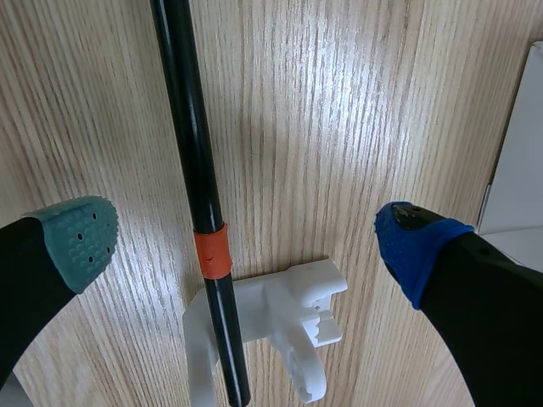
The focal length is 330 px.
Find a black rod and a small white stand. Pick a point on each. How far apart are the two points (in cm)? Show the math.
Black rod: at (190, 153), depth ≈ 10.6 cm
Small white stand: at (280, 331), depth ≈ 16.1 cm
Gap in the image plane ≈ 8.3 cm
Depth gap = 16.1 − 10.6 = 5.5 cm
Straight-line distance = √(gap in the image plane² + depth gap²) = √(8.3² + 5.5²) = 10.0 cm
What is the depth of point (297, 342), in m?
0.150
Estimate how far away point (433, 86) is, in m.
0.156
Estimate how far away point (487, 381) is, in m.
0.071
